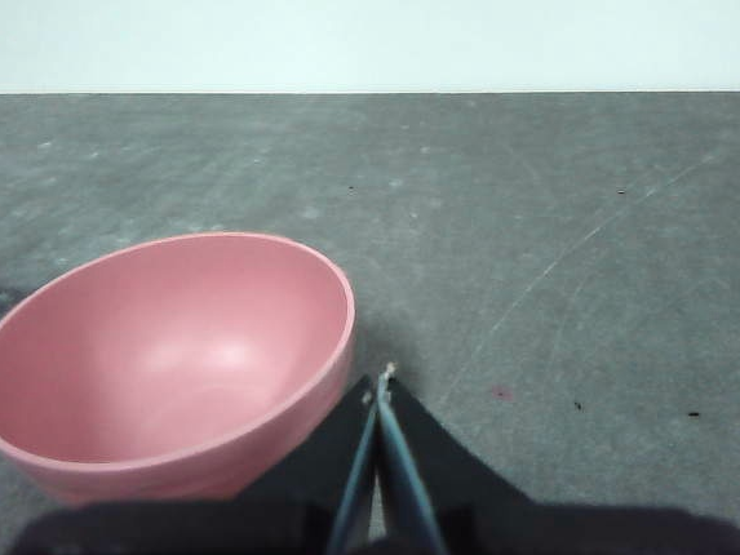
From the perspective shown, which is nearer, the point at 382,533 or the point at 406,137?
the point at 382,533

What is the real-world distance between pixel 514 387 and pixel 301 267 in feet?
0.41

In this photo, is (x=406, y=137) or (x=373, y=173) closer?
(x=373, y=173)

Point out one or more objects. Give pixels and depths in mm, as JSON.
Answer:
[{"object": "red bowl", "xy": [163, 358], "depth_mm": 304}]

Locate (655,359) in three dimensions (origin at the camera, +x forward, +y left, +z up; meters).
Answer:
(0.308, -0.151, -0.043)

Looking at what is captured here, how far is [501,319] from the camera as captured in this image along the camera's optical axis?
34.4 cm

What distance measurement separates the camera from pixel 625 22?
66.4cm

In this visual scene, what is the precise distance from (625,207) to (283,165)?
310 mm

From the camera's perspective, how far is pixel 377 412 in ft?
0.37

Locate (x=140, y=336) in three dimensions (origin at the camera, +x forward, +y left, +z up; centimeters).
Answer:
(30.0, 11.7, -3.0)

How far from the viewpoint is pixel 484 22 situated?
2.269 ft

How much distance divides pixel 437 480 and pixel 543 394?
22.4 cm

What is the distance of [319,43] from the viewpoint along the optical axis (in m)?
0.74

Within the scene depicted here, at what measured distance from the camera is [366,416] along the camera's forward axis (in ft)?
0.35

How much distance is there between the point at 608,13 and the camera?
2.172 ft

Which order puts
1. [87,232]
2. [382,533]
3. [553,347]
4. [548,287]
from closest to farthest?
[382,533] < [553,347] < [548,287] < [87,232]

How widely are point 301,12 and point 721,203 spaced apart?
0.53 metres

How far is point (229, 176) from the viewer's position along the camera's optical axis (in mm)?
552
